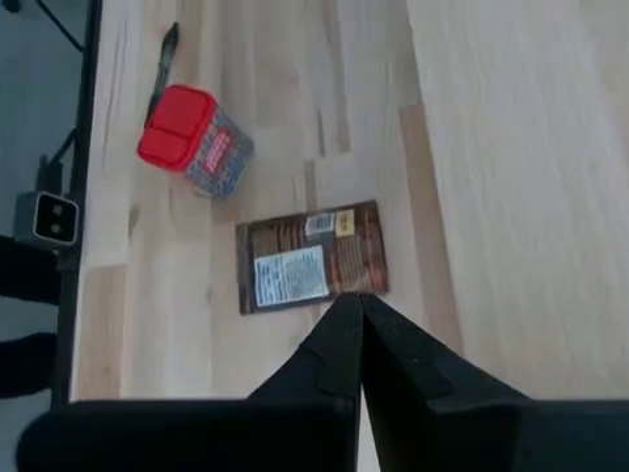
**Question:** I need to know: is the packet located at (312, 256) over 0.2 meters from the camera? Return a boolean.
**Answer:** true

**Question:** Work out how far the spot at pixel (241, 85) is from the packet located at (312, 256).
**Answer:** ~0.19 meters

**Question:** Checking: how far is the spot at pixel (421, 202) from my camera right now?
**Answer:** ~0.34 meters

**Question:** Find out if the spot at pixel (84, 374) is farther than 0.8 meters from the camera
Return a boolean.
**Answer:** false

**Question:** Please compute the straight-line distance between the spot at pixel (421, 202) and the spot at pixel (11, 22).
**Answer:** ~2.06 meters

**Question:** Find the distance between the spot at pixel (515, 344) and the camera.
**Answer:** ~0.17 meters

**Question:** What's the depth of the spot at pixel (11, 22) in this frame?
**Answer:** ~1.70 meters

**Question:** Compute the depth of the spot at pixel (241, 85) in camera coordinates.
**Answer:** ~0.42 meters

